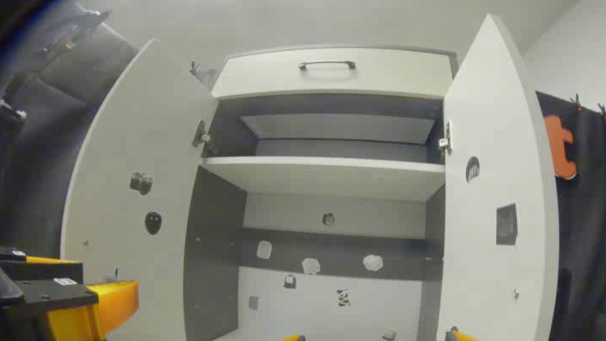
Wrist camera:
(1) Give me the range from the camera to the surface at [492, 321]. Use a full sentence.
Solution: The range from the camera to the surface at [492, 321] is 18.0 centimeters.
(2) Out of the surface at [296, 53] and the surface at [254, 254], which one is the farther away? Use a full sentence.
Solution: Of the surface at [296, 53] and the surface at [254, 254], the camera is farther from the surface at [254, 254].
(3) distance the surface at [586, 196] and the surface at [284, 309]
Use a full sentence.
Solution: A straight line from the surface at [586, 196] to the surface at [284, 309] would be 106.6 centimeters long.
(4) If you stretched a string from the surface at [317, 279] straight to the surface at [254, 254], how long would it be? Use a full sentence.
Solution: The real-world distance between the surface at [317, 279] and the surface at [254, 254] is approximately 19.4 centimeters.
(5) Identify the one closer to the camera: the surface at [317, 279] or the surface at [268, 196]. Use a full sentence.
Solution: Looking at the surface at [317, 279] and the surface at [268, 196], what sits nearer the lens is the surface at [317, 279].
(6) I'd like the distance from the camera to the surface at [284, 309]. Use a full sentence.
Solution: The camera sees the surface at [284, 309] at a depth of 64.3 centimeters.
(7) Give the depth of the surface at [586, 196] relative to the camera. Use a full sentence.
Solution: The camera depth at the surface at [586, 196] is 54.4 centimeters.
